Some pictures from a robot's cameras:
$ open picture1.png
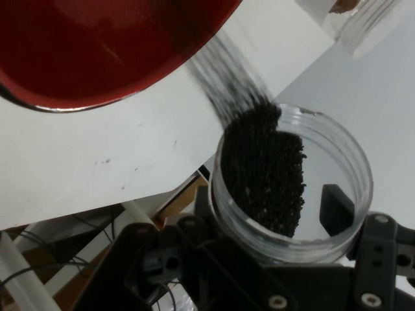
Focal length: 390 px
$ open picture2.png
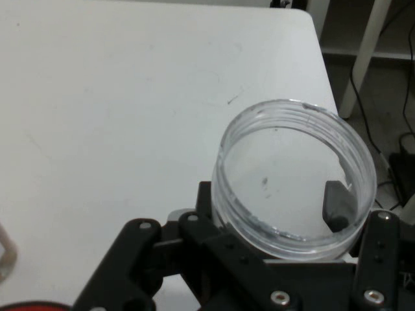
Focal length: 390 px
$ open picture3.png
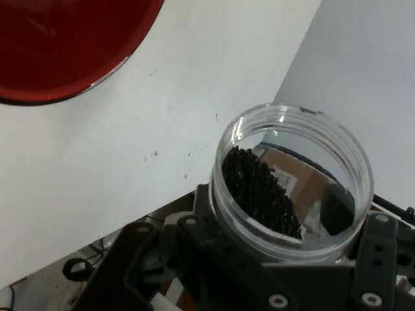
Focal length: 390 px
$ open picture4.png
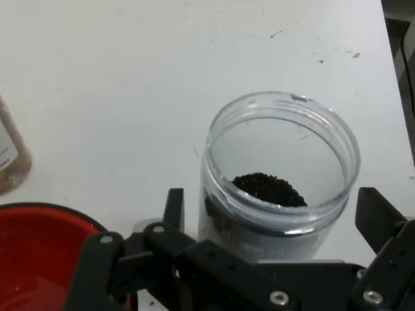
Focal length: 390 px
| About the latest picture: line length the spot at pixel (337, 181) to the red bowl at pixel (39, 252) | 8.4 inches. |
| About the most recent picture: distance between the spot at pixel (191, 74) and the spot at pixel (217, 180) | 12.2 inches. |
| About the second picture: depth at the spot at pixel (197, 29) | 26.2 inches. |
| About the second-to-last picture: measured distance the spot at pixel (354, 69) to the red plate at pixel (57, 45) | 37.9 inches. |
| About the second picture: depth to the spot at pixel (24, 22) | 26.1 inches. |
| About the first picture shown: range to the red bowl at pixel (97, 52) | 8.5 inches. |
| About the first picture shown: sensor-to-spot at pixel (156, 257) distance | 5.3 inches. |
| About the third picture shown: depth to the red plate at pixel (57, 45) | 8.6 inches. |
